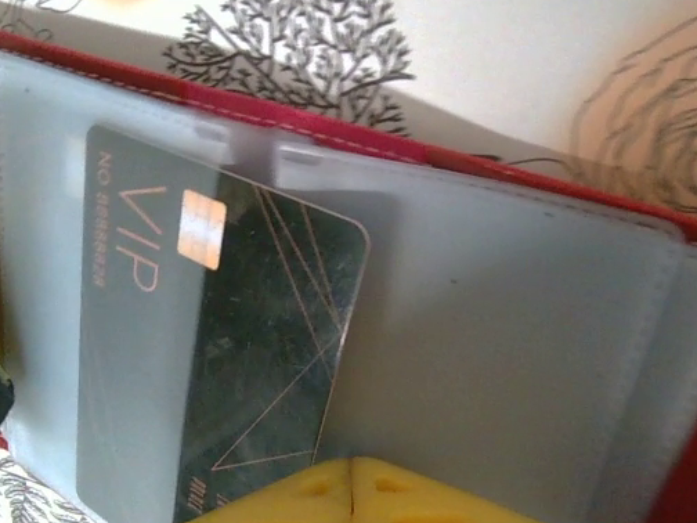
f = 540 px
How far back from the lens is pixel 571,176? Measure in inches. Roughly 3.0 in.
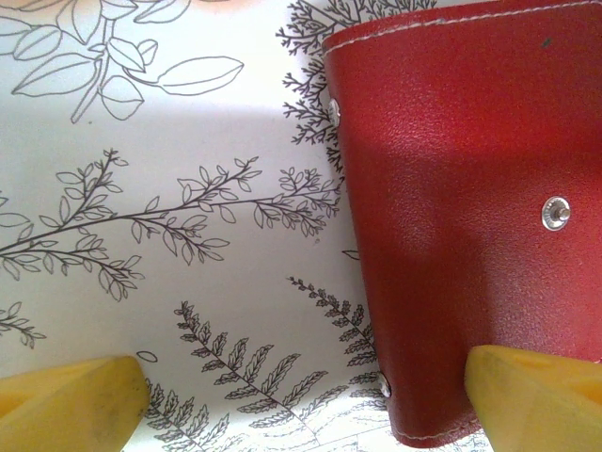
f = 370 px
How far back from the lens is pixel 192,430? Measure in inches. Roughly 3.8 in.
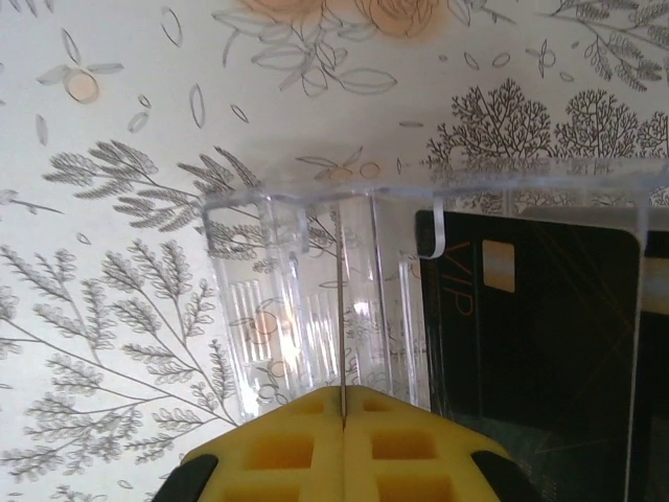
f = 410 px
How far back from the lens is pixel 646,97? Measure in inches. Roughly 6.7 in.
